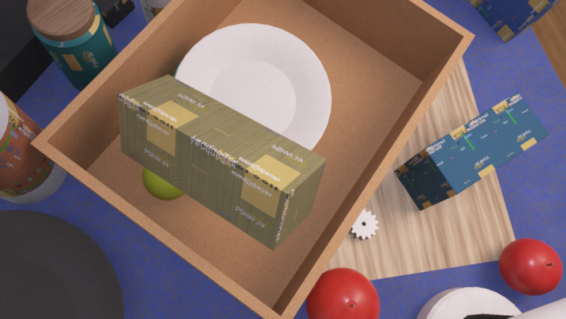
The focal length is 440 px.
What distance separates the gear near column 366, row 227 from the camera? Answer: approx. 55.2cm
What distance separates the surface at column 366, row 40 from the camera? Answer: approx. 63.6cm
What distance separates the surface at column 337, row 24 from the camera? Answer: approx. 64.7cm
What distance separates the box near column 220, row 158 from the camera? Answer: approx. 37.9cm
What distance separates the jar near column 73, row 37 from the camera? Answer: approx. 45.6cm
What distance separates the surface at column 163, row 143 from the camera? Answer: approx. 41.6cm
